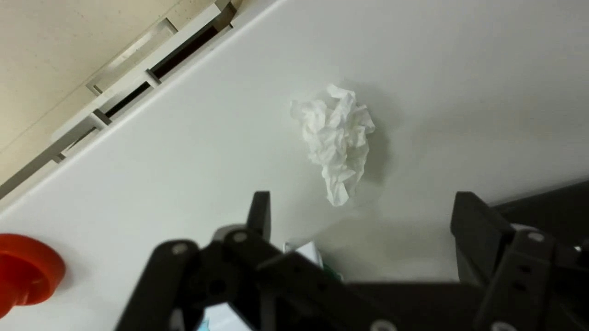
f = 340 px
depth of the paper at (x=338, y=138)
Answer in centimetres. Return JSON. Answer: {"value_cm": 23.5}
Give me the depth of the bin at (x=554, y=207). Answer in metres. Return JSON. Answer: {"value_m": 0.279}
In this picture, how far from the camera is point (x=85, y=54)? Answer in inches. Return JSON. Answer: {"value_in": 41.2}
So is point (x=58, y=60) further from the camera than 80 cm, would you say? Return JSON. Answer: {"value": true}
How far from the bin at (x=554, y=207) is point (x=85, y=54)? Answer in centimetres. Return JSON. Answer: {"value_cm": 121.8}
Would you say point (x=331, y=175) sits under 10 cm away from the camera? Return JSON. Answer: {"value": false}
